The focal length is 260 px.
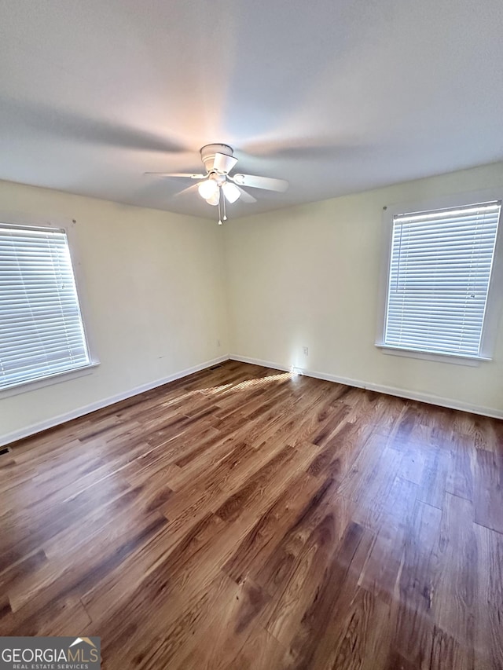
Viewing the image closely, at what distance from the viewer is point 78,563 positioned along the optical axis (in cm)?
137

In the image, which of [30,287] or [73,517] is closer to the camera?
[73,517]

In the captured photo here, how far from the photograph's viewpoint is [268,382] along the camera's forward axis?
3566 mm

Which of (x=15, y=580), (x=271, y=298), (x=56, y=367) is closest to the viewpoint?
(x=15, y=580)

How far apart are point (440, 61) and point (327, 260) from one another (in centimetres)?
213

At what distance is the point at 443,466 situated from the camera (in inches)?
76.3

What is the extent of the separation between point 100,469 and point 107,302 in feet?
5.79

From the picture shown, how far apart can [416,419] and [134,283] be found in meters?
3.43

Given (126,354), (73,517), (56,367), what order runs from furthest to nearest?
(126,354)
(56,367)
(73,517)

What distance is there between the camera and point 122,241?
303cm

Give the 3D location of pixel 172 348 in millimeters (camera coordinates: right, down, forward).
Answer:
(-1127, 191, 3711)

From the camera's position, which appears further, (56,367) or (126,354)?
(126,354)

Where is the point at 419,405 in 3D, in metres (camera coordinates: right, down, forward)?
(1.80, 0.76, 2.79)

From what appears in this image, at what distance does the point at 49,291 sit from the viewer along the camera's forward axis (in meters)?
2.56

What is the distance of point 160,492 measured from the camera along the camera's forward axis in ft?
5.92

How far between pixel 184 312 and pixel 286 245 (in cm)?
172

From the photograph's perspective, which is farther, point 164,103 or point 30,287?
point 30,287

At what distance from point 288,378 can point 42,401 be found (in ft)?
9.25

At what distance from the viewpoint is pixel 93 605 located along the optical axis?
1.18 m

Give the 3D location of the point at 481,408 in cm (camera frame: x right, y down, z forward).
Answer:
(226, 73, 255)

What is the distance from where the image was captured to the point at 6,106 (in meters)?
1.29

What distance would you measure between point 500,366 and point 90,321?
163 inches

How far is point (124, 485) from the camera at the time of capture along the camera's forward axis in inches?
74.1
